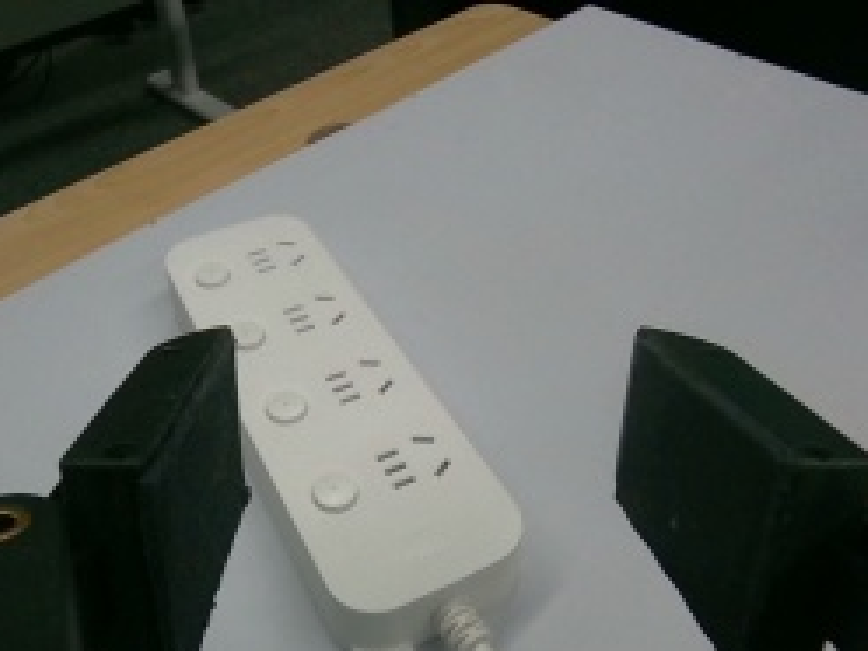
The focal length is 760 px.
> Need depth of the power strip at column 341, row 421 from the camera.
About 27.1 cm
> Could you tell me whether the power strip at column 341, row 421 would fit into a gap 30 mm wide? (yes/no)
No
